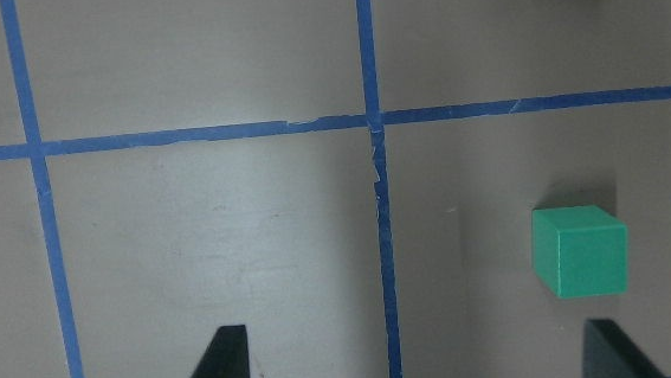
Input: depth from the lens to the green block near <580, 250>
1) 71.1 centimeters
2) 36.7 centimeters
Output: 2
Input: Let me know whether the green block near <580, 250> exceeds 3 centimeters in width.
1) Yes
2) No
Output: 1
